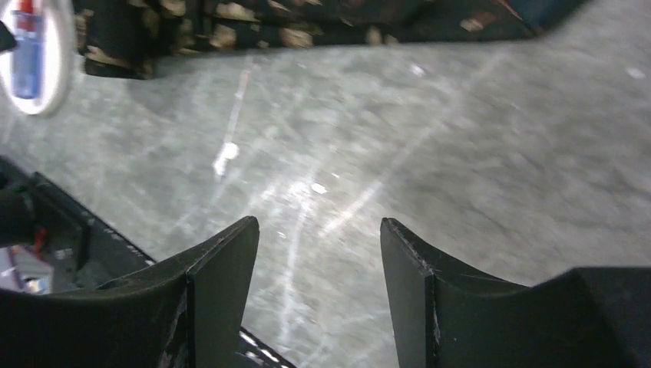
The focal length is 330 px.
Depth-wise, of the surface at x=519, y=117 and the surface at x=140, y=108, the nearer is the surface at x=519, y=117.
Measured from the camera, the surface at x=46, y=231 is 36.0cm away.
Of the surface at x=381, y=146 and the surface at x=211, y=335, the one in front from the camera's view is the surface at x=211, y=335.
